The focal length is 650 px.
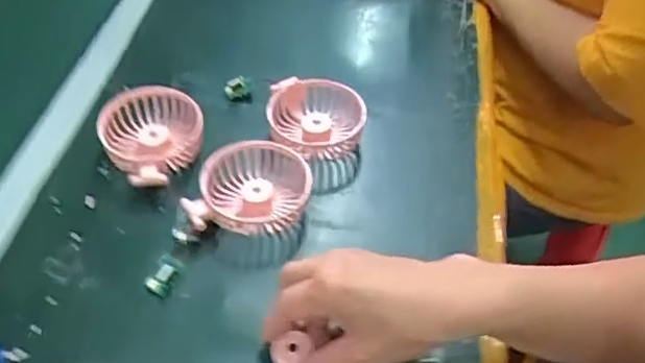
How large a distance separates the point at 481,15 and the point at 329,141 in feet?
0.957

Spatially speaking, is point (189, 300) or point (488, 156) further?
point (488, 156)

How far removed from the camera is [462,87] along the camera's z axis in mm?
669

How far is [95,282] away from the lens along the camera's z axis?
1.622 feet

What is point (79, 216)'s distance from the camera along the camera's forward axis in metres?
0.540

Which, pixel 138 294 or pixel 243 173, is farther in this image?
pixel 243 173

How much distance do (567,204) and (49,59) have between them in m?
0.966

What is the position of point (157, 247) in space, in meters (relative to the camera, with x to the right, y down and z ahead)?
(-0.132, 0.053, 0.517)

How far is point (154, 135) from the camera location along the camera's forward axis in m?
0.582

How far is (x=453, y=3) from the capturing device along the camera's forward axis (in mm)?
776

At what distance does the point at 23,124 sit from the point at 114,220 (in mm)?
1103

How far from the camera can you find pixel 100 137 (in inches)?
21.95

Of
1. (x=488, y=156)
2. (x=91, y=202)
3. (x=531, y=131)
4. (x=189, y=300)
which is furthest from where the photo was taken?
(x=531, y=131)

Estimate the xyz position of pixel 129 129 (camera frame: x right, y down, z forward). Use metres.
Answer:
(-0.174, -0.047, 0.585)

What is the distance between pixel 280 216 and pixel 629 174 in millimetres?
450

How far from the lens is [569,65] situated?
2.567 ft

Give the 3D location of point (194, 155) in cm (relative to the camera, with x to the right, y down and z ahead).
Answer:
(-11.3, -2.3, 57.3)

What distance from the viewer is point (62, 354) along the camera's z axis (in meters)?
0.457

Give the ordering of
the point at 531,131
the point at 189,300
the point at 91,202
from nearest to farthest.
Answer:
the point at 189,300 → the point at 91,202 → the point at 531,131

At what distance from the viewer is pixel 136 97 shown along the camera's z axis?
593 millimetres

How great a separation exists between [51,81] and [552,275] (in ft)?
3.891

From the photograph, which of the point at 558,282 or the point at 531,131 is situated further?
the point at 531,131

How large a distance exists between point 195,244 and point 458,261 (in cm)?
21.4
